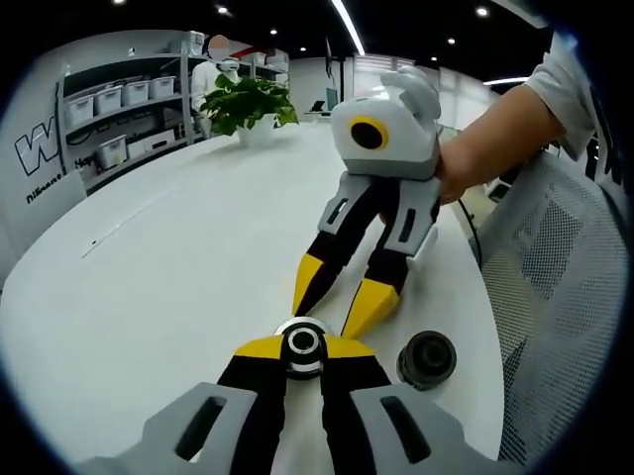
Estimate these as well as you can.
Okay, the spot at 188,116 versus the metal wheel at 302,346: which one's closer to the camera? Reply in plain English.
Weighing the spot at 188,116 against the metal wheel at 302,346 for camera distance, the nearer is the metal wheel at 302,346.
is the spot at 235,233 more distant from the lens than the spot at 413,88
Yes
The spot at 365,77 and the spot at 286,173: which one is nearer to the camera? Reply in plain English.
The nearer to the camera, of the spot at 365,77 and the spot at 286,173, is the spot at 286,173.
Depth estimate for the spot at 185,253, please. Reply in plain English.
In this image, the depth of the spot at 185,253 is roughly 21.4 centimeters.
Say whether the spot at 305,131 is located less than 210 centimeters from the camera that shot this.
Yes
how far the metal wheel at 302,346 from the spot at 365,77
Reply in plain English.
Straight-line distance, the metal wheel at 302,346 to the spot at 365,77: 562.7 centimeters.
